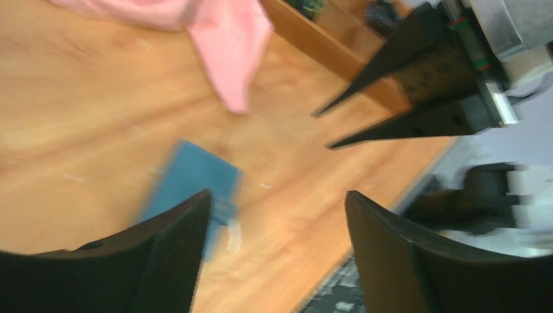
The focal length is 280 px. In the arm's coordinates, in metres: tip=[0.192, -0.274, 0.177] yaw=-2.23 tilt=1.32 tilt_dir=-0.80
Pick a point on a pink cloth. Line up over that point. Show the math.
Pink cloth: pixel (227, 24)
Where the gripper would land: (199, 234)
Offset right in the image ≈ -0.005 m (measured in the arm's xy plane; from this camera angle, the point appears right of the landing spot)
Offset up in the image ≈ 0.274 m
Image right, in the arm's axes = (cos(yaw), sin(yaw)) = (cos(-2.23), sin(-2.23)) = (-0.612, -0.790)
Image up, in the arm's axes = (-sin(yaw), cos(yaw)) = (0.790, -0.612)
Move = offset right × image right + offset up × image up = -0.005 × (-0.612, -0.790) + 0.274 × (0.790, -0.612) = (0.220, -0.164) m
New position = tip + move = (0.192, -0.274) + (0.220, -0.164) = (0.412, -0.438) m
Length of the move = √(0.220² + (-0.164)²) = 0.274 m
Lined up already (within 0.02 m)? 0.274 ≥ 0.02, so no
